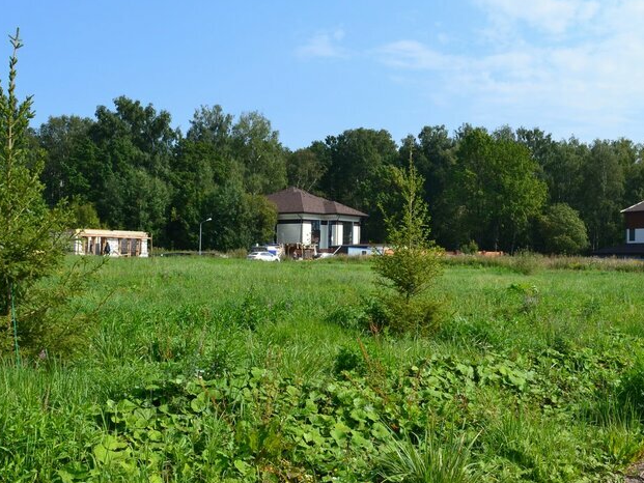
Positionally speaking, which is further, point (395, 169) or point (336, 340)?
point (395, 169)

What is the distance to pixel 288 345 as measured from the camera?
9.42m

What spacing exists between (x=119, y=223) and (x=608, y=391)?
228 ft

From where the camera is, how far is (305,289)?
68.8ft

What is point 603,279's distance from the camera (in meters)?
33.7

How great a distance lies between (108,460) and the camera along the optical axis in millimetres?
4924

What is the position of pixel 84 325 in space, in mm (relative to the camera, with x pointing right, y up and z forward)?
(-2587, -926, 8106)

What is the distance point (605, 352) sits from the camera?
9.68 metres

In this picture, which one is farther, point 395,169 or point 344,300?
point 344,300

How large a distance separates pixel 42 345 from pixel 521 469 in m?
4.96

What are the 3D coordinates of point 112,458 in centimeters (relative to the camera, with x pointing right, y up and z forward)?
(-141, -147, 497)

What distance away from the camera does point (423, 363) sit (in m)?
8.12

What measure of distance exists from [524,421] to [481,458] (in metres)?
0.89

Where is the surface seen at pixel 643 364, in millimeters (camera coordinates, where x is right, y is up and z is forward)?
(3643, -1393, 8146)

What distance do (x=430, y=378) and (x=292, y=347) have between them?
209 centimetres

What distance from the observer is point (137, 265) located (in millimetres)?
35431

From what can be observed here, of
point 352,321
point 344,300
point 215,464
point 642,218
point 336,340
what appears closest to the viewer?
point 215,464

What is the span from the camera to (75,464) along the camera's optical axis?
4803 millimetres

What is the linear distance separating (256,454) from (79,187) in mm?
72593

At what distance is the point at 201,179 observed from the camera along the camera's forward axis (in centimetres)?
7865

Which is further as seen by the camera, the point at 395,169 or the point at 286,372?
the point at 395,169

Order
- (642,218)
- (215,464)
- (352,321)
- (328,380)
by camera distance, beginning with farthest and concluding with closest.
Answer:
(642,218) > (352,321) > (328,380) > (215,464)

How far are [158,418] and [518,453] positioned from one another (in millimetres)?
2987
